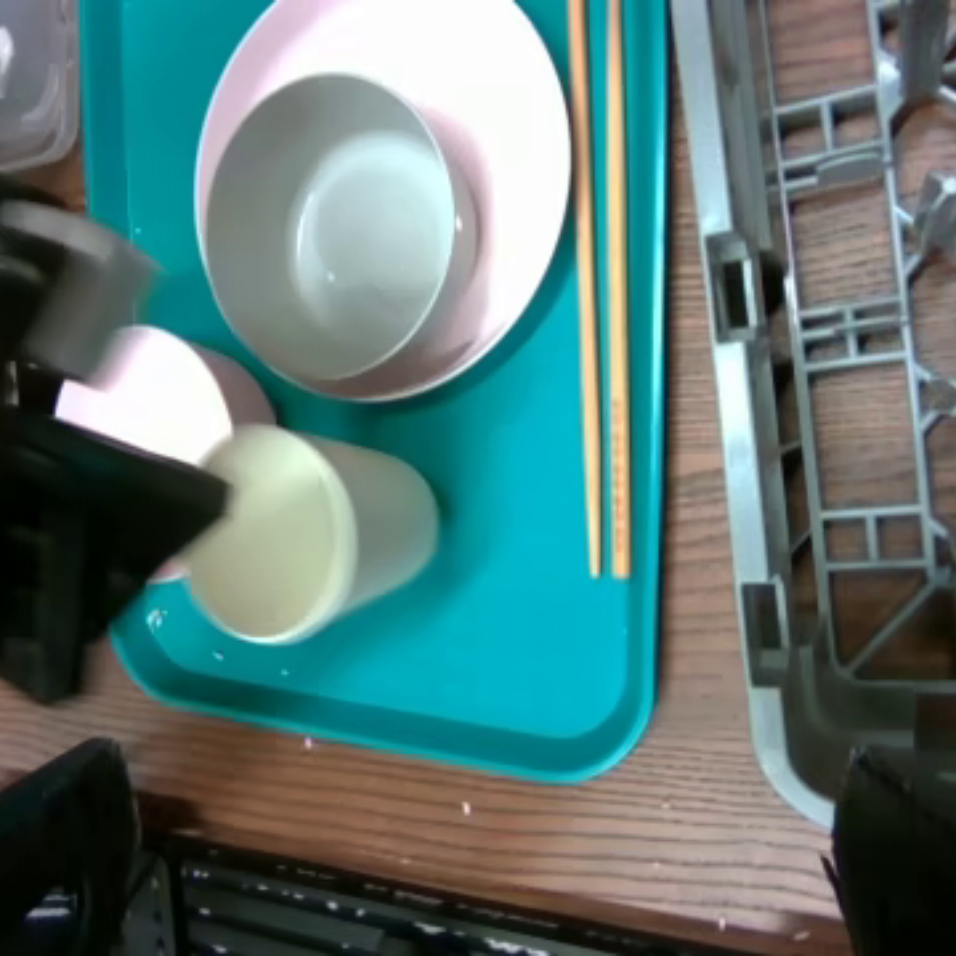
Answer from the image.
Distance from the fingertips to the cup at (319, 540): 21.5 centimeters.
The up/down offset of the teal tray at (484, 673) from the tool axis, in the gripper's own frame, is 16.9 centimeters down.
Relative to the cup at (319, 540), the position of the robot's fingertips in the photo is lower.
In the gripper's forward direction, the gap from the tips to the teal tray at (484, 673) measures 24.1 centimeters.
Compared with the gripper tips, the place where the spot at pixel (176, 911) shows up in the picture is lower.
